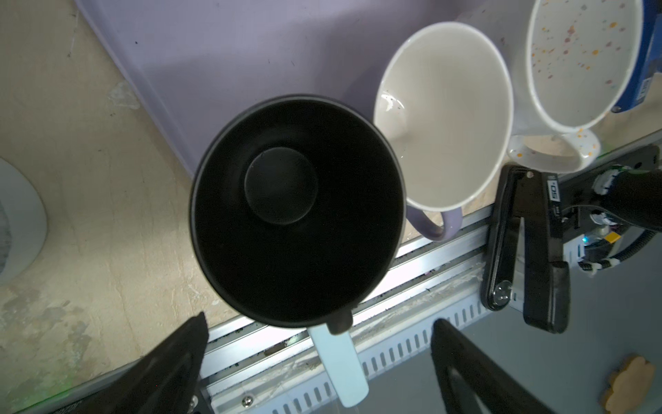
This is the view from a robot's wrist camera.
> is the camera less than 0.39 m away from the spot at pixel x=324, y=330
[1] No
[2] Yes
2
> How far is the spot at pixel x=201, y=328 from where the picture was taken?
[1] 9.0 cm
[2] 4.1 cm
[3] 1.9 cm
1
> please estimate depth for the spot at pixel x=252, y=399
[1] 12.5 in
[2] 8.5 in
2
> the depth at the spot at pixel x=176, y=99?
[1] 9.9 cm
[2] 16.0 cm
2
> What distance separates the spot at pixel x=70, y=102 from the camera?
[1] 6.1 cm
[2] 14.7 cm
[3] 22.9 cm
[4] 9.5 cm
2
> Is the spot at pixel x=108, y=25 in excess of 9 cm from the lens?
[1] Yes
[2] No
1
